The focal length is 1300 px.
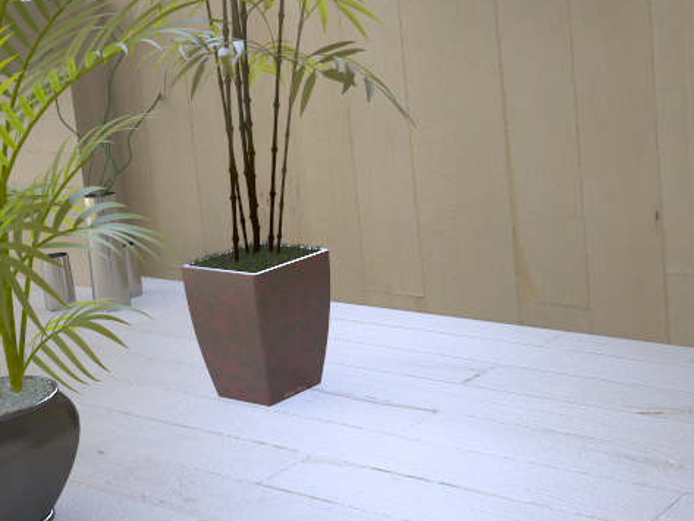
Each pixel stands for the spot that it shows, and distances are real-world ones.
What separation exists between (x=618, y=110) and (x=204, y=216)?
129 centimetres

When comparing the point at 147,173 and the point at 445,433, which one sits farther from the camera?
the point at 147,173

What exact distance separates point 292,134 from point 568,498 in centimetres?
146

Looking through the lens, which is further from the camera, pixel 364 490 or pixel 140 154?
pixel 140 154

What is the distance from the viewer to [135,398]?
2.65 metres

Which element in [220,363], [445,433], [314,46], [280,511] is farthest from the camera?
[314,46]

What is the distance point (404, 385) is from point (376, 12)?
88 cm

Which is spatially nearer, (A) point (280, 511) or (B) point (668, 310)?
(A) point (280, 511)

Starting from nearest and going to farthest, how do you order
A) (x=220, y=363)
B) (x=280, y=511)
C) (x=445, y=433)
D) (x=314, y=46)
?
(x=280, y=511) < (x=445, y=433) < (x=220, y=363) < (x=314, y=46)

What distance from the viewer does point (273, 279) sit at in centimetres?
244

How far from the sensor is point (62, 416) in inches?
79.8

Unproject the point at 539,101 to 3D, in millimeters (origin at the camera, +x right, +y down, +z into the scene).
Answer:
(399, -329, 2667)

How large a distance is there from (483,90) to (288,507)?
1.09 metres

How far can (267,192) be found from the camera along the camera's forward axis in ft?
10.7

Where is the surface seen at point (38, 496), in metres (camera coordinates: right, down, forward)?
(-0.45, 0.34, 2.01)

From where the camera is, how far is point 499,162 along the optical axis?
109 inches

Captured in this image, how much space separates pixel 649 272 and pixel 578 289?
18 cm

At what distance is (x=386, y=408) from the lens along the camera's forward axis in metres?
2.42

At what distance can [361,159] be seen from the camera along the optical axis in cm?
304

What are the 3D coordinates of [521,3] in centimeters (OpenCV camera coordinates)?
(36, -53, 264)

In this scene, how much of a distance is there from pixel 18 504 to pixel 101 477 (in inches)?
10.8

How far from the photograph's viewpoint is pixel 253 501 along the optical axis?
82.1 inches

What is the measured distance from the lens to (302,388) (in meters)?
2.57
